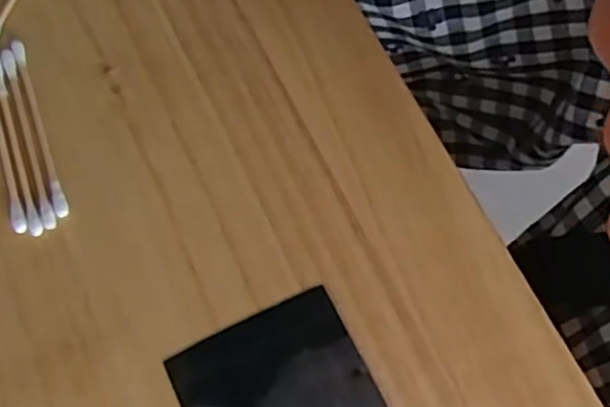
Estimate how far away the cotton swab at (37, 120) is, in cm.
24.4
